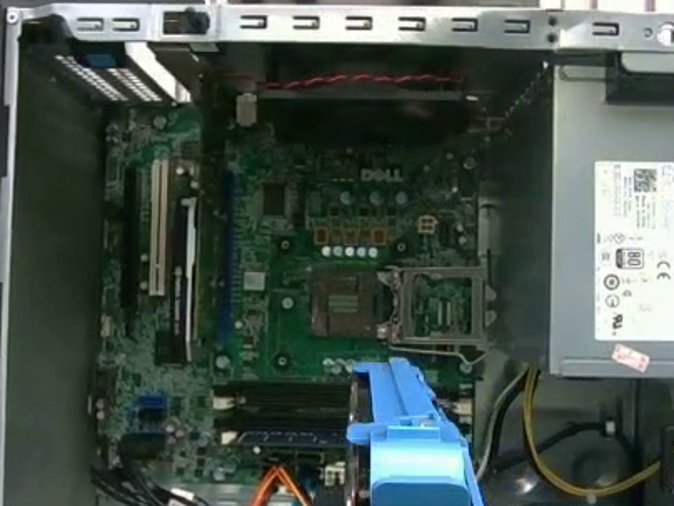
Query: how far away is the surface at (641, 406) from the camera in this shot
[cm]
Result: 42.1 cm
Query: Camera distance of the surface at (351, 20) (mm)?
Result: 275 mm
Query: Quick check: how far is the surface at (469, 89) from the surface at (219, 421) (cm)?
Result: 24.7 cm
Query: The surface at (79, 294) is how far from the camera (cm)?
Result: 40.0 cm
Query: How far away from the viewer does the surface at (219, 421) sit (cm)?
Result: 41.2 cm
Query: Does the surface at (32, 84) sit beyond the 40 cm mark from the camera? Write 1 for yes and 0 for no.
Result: 0
